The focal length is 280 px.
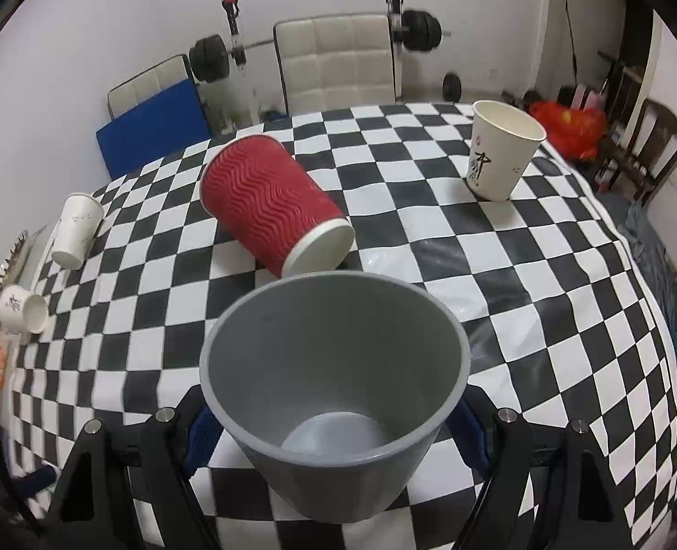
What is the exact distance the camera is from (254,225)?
0.158 m

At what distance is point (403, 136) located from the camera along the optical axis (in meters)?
0.305

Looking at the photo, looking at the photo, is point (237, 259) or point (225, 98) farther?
point (225, 98)

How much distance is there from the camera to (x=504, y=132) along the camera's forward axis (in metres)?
0.174

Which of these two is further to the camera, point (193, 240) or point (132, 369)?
point (193, 240)

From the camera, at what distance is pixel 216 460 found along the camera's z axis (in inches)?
5.45

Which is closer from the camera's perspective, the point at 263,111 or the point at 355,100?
the point at 355,100

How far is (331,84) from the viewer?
81.7cm

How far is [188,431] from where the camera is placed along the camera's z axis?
6.5 cm

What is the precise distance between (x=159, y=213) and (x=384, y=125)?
0.296 meters

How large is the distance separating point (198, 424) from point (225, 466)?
104 mm

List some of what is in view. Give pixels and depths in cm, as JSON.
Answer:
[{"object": "red ribbed cup", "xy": [270, 206], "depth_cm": 15.7}, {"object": "checkered tablecloth", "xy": [542, 302], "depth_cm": 17.8}, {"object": "grey cup", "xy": [336, 401], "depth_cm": 13.6}, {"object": "white printed cup", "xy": [501, 149], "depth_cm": 18.9}]

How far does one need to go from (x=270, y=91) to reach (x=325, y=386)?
2.125 meters

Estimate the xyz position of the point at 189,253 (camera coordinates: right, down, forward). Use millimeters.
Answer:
(-137, -21, 232)

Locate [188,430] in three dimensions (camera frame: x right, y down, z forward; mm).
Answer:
(-45, 46, 66)

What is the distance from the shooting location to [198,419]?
7.1 centimetres

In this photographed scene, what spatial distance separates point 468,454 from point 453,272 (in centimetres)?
14.8

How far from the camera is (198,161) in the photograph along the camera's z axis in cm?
31.9
